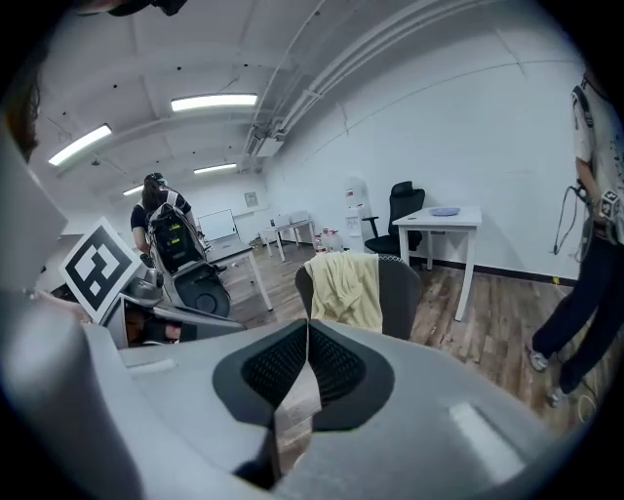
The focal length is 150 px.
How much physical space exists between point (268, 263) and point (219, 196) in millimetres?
3250

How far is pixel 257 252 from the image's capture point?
452.7 centimetres

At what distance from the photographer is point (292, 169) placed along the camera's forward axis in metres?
3.481

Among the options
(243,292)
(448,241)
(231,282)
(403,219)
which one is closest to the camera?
(403,219)

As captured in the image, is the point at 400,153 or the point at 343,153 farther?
the point at 343,153

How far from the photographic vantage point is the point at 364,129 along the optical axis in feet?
5.598

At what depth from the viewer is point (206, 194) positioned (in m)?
4.203

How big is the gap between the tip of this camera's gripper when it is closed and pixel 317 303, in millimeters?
265

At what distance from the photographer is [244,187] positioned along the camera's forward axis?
485.0cm

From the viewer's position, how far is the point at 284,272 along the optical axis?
2489 mm

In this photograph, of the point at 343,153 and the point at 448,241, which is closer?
the point at 448,241

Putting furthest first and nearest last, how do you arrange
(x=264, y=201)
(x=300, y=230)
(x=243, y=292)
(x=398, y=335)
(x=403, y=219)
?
(x=264, y=201), (x=300, y=230), (x=243, y=292), (x=403, y=219), (x=398, y=335)

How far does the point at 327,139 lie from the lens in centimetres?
229.9

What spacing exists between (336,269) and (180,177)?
5825 millimetres

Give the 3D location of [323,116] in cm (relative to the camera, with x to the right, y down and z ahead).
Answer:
(23.0, -238.6, 216.8)

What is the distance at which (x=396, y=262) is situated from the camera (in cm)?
31.1

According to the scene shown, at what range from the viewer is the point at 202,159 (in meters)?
3.371

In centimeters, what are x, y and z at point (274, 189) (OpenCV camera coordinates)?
(-121.1, -192.4, 467.8)

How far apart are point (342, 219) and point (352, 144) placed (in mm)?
1278

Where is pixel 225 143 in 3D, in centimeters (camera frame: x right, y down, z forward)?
(-223.5, -274.7, 308.6)

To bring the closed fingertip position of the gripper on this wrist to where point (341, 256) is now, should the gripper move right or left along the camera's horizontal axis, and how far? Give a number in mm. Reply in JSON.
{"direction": "right", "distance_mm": 81}

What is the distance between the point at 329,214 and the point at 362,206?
928 millimetres

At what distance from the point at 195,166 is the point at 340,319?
210.42 inches

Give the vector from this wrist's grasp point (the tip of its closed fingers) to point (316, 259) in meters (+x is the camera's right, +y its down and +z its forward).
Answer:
(0.021, -0.023, 0.263)

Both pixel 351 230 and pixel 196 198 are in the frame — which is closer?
pixel 351 230

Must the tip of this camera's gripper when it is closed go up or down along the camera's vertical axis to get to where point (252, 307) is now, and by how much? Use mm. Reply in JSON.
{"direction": "down", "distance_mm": 672}

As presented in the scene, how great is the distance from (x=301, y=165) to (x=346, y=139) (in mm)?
1380
